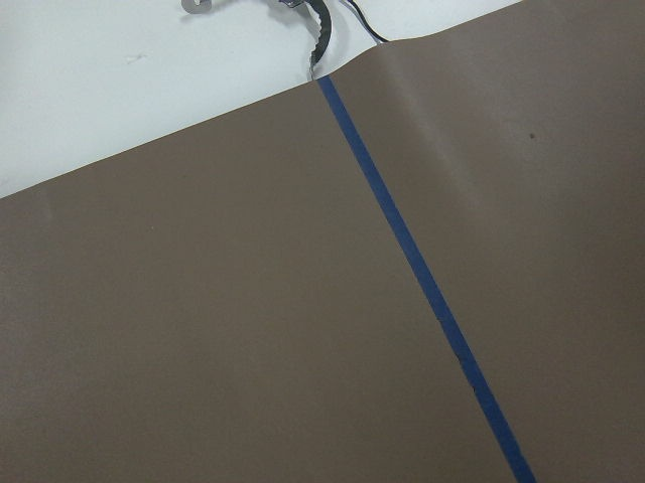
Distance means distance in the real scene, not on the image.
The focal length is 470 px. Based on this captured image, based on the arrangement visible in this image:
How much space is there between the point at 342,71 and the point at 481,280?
20.0cm

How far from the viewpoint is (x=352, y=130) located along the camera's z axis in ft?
1.189

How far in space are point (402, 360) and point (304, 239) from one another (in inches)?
4.20

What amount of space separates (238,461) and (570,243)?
0.261 metres

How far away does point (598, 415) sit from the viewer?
28.1 cm

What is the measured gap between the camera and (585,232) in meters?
0.320

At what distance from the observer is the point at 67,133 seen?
50.4 centimetres

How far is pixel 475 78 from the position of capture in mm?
371

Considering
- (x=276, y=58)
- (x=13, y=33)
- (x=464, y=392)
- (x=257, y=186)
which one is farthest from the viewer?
(x=13, y=33)

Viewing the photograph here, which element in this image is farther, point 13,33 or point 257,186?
point 13,33

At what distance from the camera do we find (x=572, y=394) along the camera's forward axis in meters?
0.286

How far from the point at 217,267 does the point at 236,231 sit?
0.096 feet

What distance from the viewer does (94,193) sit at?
362mm

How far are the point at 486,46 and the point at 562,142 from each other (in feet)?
0.335

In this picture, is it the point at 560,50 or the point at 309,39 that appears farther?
the point at 309,39

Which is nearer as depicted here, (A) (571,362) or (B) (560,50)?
(A) (571,362)

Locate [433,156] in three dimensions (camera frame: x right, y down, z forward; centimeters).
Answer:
(8.3, -6.6, 35.0)

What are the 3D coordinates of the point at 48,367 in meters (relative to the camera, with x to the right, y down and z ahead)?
(-0.188, 0.085, 0.320)

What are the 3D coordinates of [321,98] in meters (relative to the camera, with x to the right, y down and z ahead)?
(-0.001, -0.117, 0.374)

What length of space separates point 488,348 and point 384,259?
88 millimetres

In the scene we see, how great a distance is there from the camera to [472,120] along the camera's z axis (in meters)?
0.358

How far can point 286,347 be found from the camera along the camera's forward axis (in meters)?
0.312

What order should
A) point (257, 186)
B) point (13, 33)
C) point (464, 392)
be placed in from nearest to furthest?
point (464, 392)
point (257, 186)
point (13, 33)
